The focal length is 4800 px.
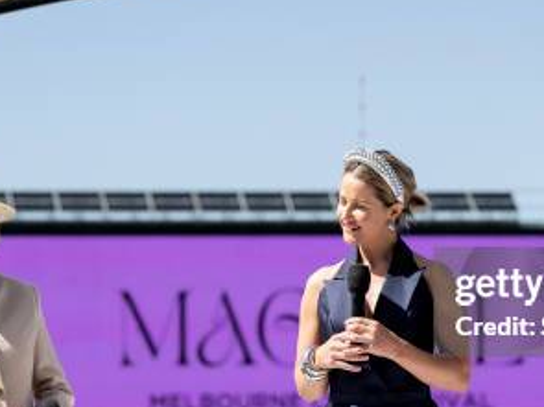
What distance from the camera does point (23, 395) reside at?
17.1m

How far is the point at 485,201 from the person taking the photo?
47603mm

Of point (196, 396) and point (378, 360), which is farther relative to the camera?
point (196, 396)

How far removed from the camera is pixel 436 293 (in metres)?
16.7

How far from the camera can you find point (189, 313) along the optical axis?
45457mm

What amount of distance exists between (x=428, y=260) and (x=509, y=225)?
29.4m

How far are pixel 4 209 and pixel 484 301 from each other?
1844mm

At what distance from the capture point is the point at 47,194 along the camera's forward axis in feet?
157

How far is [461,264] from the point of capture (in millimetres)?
17619

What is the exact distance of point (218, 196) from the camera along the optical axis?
4639 centimetres

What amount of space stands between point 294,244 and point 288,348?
4.63 feet

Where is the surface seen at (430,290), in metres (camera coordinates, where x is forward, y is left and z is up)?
(16.73, -0.55, -0.30)

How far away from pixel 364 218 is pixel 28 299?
1.44 metres

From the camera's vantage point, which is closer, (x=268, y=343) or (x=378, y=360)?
(x=378, y=360)

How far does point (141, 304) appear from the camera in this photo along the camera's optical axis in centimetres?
4559

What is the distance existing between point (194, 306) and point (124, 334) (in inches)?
31.2

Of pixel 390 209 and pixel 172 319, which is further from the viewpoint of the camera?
pixel 172 319

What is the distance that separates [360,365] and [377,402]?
14 cm

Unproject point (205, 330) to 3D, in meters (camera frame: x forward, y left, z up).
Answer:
(45.30, 0.63, -1.20)

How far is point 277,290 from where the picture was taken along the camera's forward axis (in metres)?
45.0

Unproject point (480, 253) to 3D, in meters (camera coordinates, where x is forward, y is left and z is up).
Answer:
(17.65, -0.77, -0.18)
